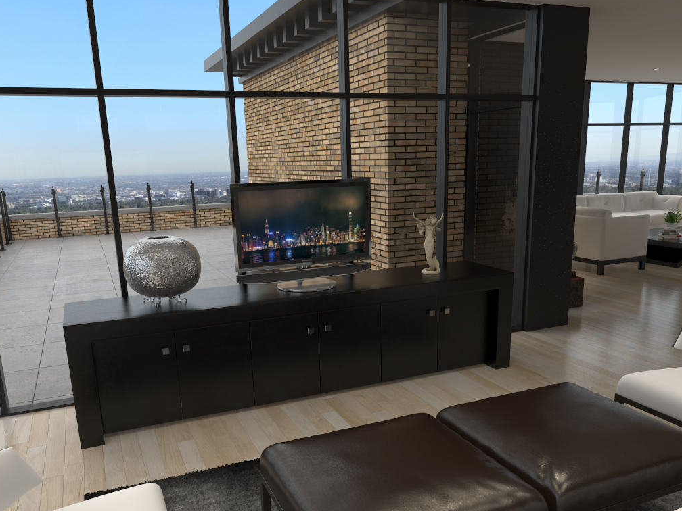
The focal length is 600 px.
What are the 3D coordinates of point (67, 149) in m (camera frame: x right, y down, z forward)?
(-1.73, -0.67, 3.85)

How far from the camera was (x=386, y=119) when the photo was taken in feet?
15.4

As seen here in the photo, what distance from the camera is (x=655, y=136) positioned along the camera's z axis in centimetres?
1127

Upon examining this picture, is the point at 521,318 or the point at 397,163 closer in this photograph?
the point at 397,163

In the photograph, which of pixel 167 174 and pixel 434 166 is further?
pixel 434 166

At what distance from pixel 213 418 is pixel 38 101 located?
7.30 feet

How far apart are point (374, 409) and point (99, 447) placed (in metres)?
1.68

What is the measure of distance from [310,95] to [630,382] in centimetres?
281

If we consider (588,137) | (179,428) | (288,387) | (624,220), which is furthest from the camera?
(588,137)

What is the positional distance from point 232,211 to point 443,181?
1.90m

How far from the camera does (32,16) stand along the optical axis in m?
3.69

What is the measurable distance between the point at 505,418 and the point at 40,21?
347cm

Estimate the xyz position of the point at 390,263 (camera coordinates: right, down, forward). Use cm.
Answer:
(40, 7, 488)

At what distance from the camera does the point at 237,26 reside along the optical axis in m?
4.17

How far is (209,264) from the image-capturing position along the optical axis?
14.1 feet

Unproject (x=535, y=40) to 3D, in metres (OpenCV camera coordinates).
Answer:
(1.59, -1.75, 5.08)

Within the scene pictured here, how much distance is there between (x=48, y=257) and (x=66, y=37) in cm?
136

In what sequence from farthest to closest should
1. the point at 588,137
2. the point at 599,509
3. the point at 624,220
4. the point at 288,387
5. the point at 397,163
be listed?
1. the point at 588,137
2. the point at 624,220
3. the point at 397,163
4. the point at 288,387
5. the point at 599,509

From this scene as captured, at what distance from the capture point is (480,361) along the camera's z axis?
4508 millimetres

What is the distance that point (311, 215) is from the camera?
4037mm

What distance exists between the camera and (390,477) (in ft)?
6.74

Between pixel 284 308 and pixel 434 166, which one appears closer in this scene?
pixel 284 308

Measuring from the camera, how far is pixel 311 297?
3787 mm
